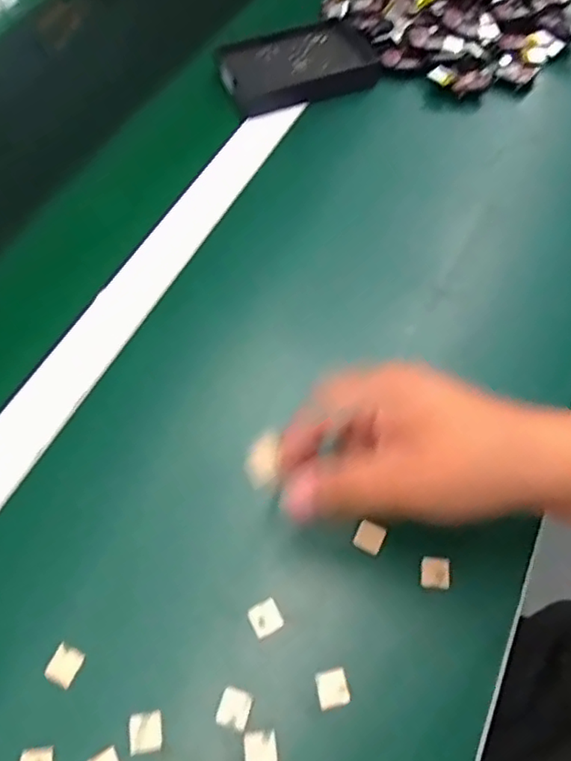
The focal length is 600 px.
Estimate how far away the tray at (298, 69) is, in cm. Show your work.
Opposite edges: (222, 85), (373, 49)
Physical size ≈ 14.9 cm
Size in the image = √((373 − 222)² + (85 − 49)²) = 155 px
Depth = focal length × physical size ÷ size in the image = 600 × 14.9 ÷ 155 = 57.7 cm
